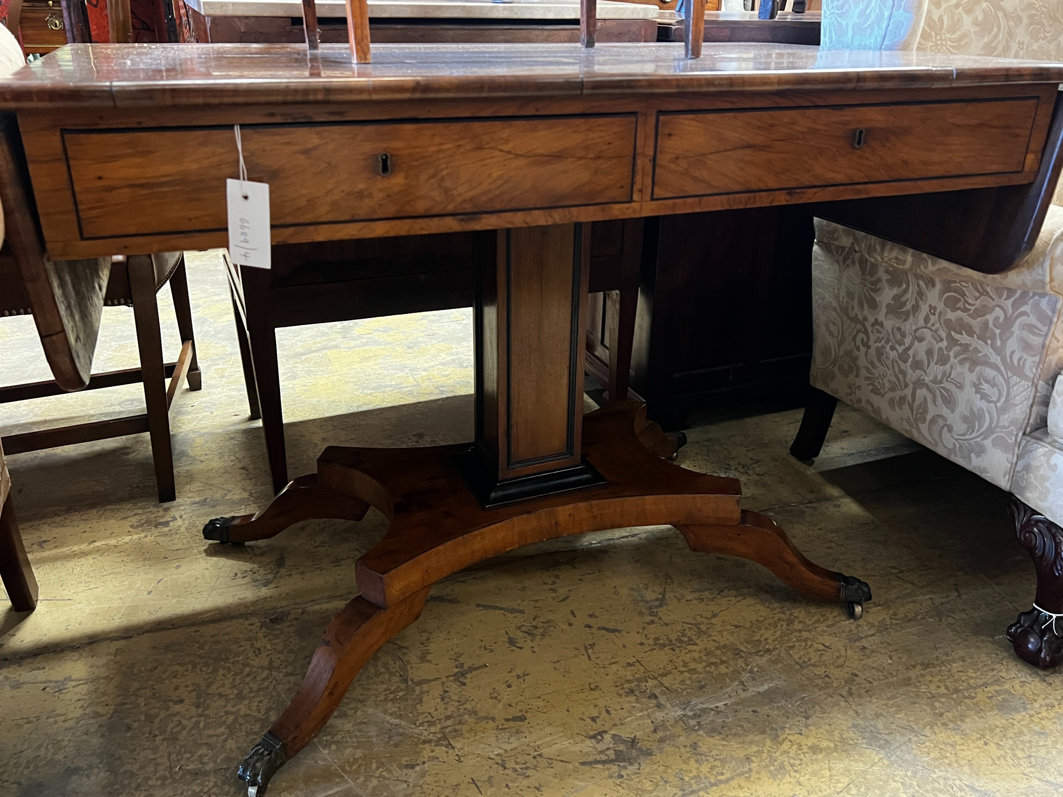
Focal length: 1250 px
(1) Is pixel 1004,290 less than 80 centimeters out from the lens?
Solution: Nope
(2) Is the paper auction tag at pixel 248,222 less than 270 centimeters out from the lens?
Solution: Yep
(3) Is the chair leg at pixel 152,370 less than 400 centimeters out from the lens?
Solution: Yep
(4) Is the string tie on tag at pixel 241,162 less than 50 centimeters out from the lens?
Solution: Nope
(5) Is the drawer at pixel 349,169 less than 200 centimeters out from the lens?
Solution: Yep
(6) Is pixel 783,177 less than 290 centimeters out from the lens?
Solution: Yep
